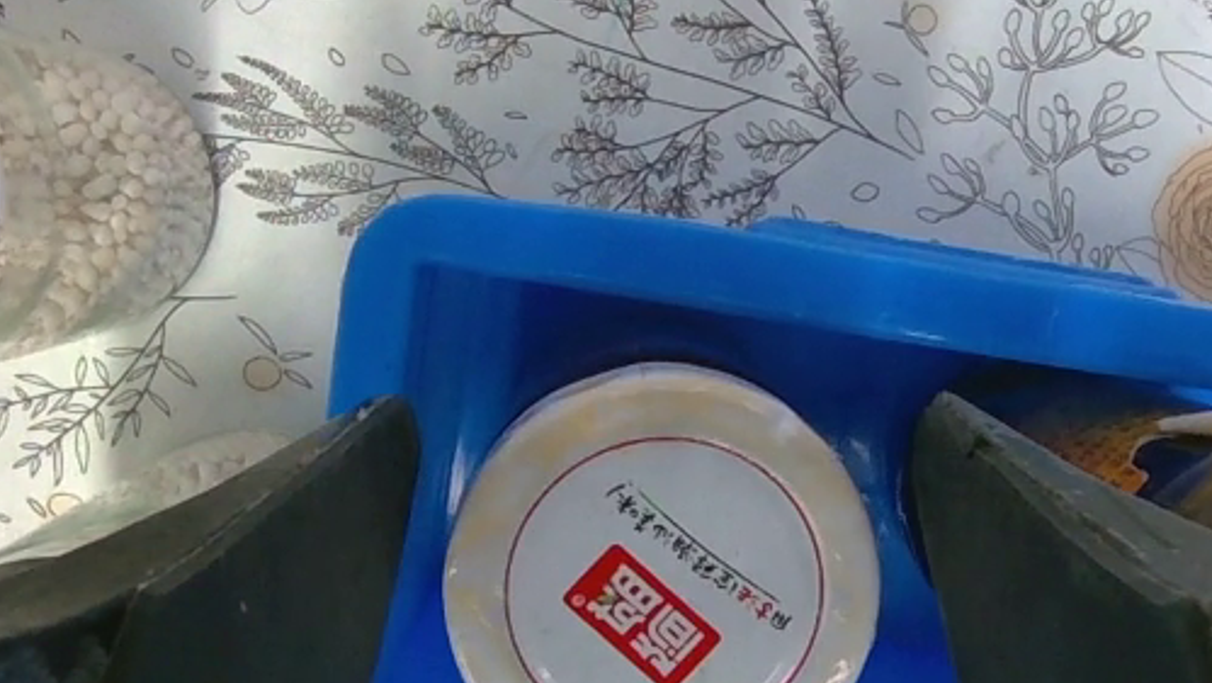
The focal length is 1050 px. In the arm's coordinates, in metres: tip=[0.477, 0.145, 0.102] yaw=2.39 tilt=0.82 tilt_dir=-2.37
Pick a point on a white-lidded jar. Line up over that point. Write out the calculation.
White-lidded jar: at (659, 582)
Spot straight below the gripper: (660, 418)
Error right in the image ≈ 0.000 m
Error up in the image ≈ -0.022 m
Image right, in the arm's axes = (cos(yaw), sin(yaw)) = (cos(2.39), sin(2.39)) = (-0.731, 0.683)
Image up, in the arm's axes = (-sin(yaw), cos(yaw)) = (-0.683, -0.731)
Move = error right · image right + error up · image up = 0.000 · (-0.731, 0.683) + (-0.022) · (-0.683, -0.731) = (0.015, 0.016) m
Goal = tip + move = (0.477, 0.145) + (0.015, 0.016) = (0.492, 0.161) m
Length of the move = √(0.015² + 0.016²) = 0.022 m
Already lined up (within 0.02 m)? 0.022 ≥ 0.02, so no
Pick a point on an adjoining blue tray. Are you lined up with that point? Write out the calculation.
Adjoining blue tray: at (817, 300)
Spot straight below the gripper: (660, 418)
Error right in the image ≈ 0.025 m
Error up in the image ≈ 0.016 m
Image right, in the arm's axes = (cos(yaw), sin(yaw)) = (cos(2.39), sin(2.39)) = (-0.731, 0.683)
Image up, in the arm's axes = (-sin(yaw), cos(yaw)) = (-0.683, -0.731)
Move = error right · image right + error up · image up = 0.025 · (-0.731, 0.683) + 0.016 · (-0.683, -0.731) = (-0.029, 0.005) m
Goal = tip + move = (0.477, 0.145) + (-0.029, 0.005) = (0.448, 0.150) m
Length of the move = √((-0.029)² + 0.005²) = 0.029 m
Lined up (within 0.02 m)? 0.029 ≥ 0.02, so no
